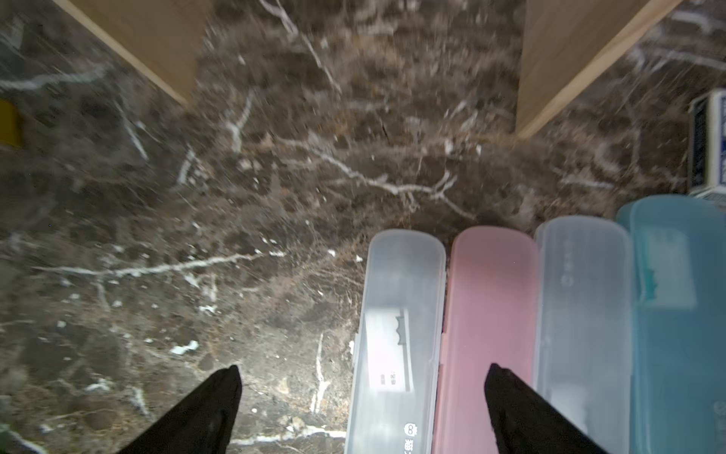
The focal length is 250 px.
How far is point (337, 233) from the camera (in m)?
0.270
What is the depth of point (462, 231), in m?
0.245
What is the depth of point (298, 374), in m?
0.255
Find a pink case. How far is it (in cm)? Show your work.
Location: (490, 309)
Endpoints: (442, 338), (534, 346)
Span in the image = √((534 - 442)² + (346 - 338)²) = 92 px
Actual span ≈ 8.0 cm
Depth = focal length × actual span / span in the image = 250 × 8.0 / 92 = 21.7 cm
